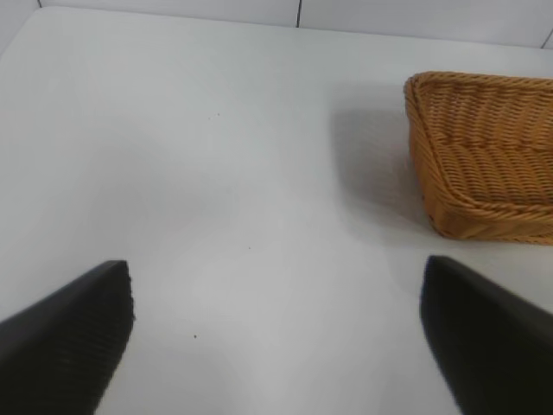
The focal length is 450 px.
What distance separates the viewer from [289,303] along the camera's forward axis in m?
0.397

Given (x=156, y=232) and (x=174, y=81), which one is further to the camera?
(x=174, y=81)

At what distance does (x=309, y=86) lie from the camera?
0.599 m

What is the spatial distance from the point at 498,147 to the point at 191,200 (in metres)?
0.361

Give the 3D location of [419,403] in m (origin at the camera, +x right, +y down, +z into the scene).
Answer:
(0.108, 0.163, 0.353)

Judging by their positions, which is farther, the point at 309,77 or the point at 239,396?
the point at 309,77

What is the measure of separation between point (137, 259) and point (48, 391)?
0.348 m

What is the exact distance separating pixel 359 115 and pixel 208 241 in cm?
26.4

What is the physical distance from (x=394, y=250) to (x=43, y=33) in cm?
54.6

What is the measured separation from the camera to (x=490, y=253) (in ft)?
1.472

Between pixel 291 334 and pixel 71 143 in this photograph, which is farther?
pixel 71 143

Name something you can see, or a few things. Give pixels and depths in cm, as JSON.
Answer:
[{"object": "basket", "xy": [484, 165], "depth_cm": 50.8}]

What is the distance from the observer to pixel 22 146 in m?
0.486

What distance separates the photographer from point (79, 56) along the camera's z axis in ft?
1.942

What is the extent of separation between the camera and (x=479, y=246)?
0.452 m

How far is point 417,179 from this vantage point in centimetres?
47.8

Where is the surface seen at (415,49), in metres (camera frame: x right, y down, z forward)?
(0.202, -0.222, 0.680)

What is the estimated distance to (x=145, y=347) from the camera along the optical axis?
36.1 centimetres
